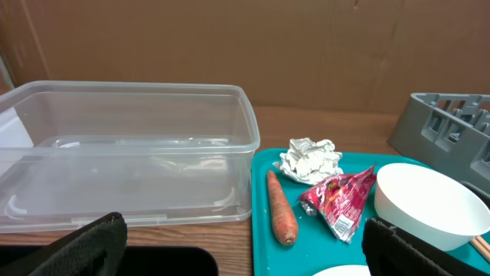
How far is the white bowl at <424, 202> from the end of the gripper fingers?
(A) 29.1 cm (B) 17.7 cm
Answer:
A
